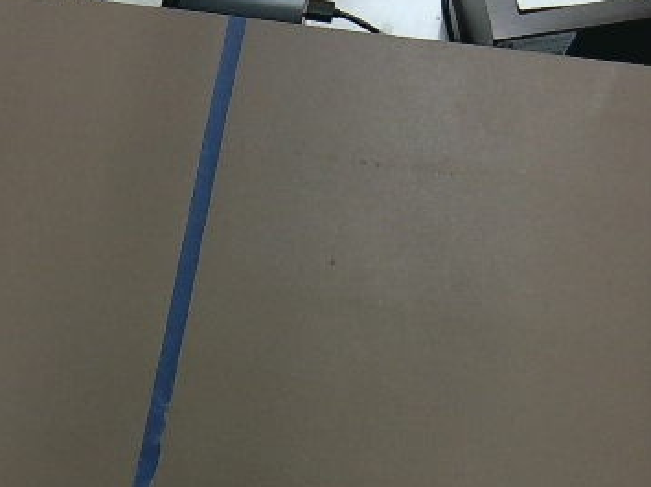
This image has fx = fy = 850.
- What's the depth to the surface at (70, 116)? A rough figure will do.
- 47 centimetres
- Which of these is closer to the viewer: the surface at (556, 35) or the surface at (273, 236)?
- The surface at (273, 236)
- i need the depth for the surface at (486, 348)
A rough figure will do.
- 44 centimetres
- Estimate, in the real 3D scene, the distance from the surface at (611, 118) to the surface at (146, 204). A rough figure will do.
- 26 centimetres
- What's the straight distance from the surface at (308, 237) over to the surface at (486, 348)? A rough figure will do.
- 11 centimetres
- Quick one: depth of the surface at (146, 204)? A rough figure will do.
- 46 centimetres
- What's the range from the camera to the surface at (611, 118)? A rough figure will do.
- 48 centimetres
